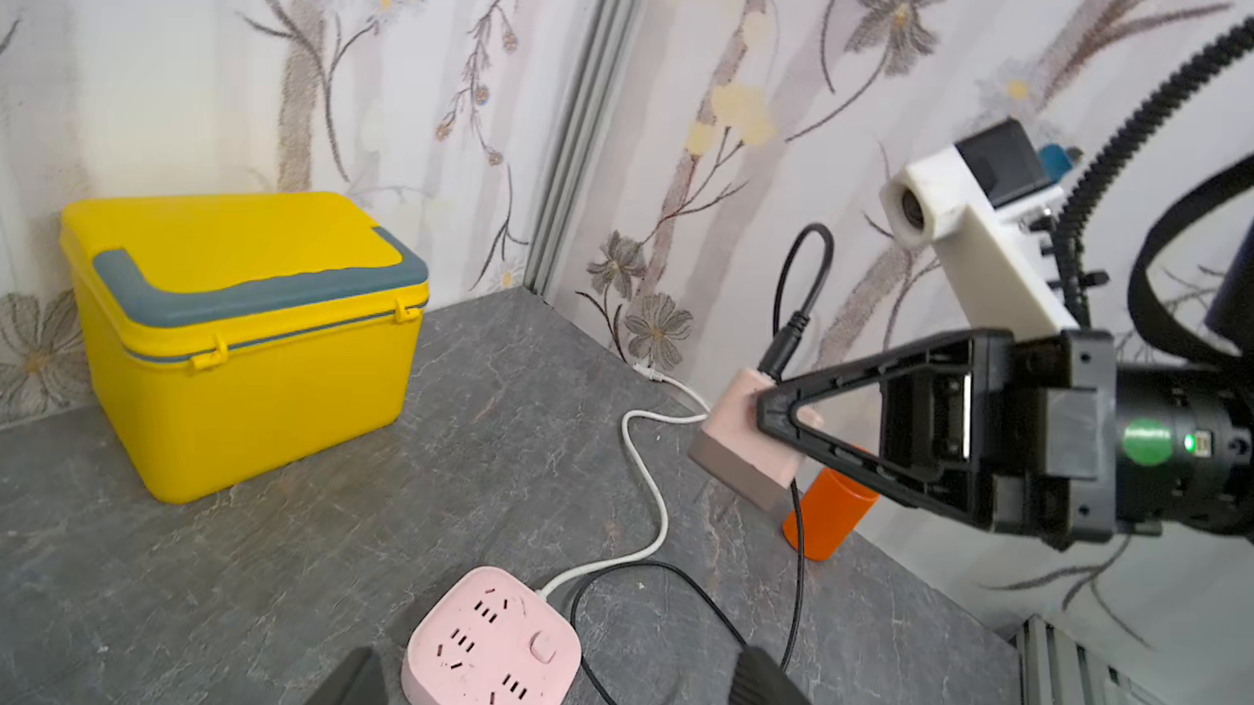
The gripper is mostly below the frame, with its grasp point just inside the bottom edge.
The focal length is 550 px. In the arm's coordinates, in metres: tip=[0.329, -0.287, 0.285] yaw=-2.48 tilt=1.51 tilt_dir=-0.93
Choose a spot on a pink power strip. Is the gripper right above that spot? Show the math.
Pink power strip: at (495, 648)
Spot straight below the gripper: below the image
Gap right in the image ≈ 0.040 m
Gap up in the image ≈ 0.165 m
Image right, in the arm's axes = (cos(yaw), sin(yaw)) = (cos(-2.48), sin(-2.48)) = (-0.789, -0.614)
Image up, in the arm's axes = (-sin(yaw), cos(yaw)) = (0.614, -0.789)
Move = gap right * image right + gap up * image up = 0.040 * (-0.789, -0.614) + 0.165 * (0.614, -0.789) = (0.070, -0.155) m
Goal = tip + move = (0.329, -0.287) + (0.070, -0.155) = (0.399, -0.442) m
Length of the move = sqrt(0.070^2 + (-0.155)^2) = 0.170 m
Lined up (within 0.02 m)? 0.170 >= 0.02, so no
